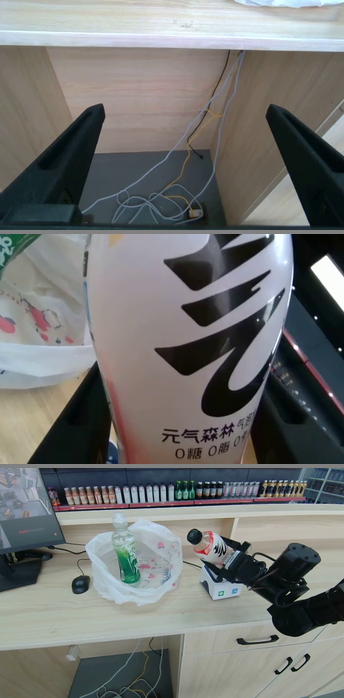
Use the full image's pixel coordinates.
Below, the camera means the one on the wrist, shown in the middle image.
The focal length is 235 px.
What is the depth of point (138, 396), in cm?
6.7
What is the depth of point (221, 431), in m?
0.073
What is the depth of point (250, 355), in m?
0.064
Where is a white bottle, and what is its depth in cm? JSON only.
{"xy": [189, 342], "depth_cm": 5.8}
